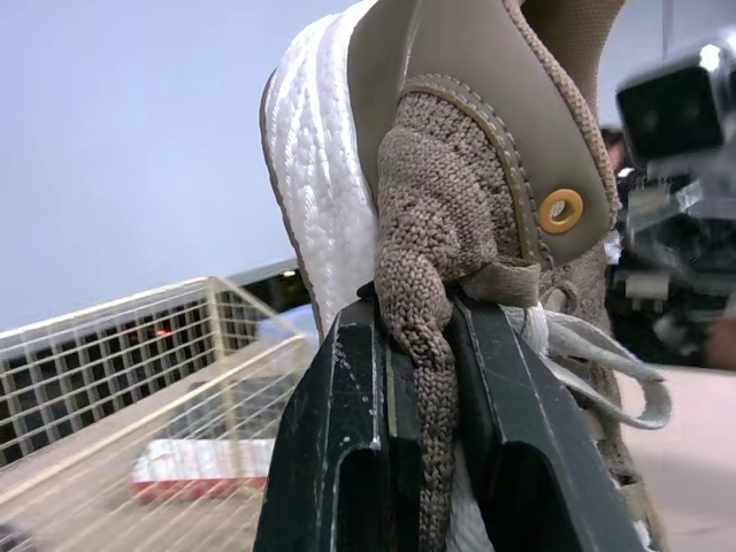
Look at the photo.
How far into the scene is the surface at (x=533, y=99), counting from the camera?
8.2 cm
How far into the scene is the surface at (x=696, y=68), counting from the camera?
17.9 cm
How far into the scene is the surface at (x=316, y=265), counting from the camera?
11.2 cm
